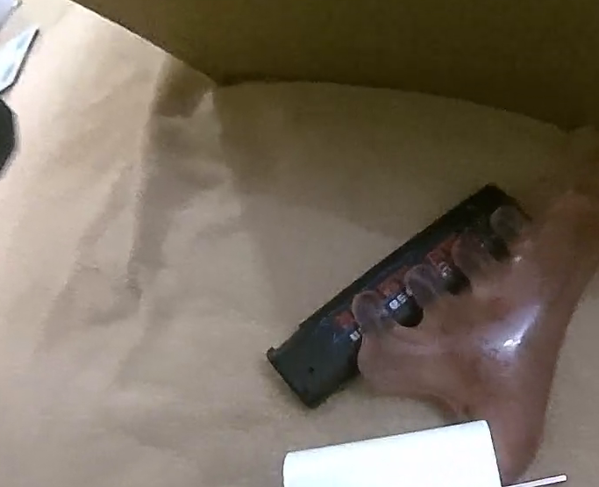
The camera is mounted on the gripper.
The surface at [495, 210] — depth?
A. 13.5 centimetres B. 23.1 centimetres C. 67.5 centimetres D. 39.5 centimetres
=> A
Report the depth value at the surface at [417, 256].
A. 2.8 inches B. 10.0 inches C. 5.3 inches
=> C
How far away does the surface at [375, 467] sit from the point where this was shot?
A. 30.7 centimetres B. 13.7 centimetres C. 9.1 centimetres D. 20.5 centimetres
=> C
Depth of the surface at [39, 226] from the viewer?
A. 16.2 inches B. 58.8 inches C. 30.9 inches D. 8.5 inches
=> D
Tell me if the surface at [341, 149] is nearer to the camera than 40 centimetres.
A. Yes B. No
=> A
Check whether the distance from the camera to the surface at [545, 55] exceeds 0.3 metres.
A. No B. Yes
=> A
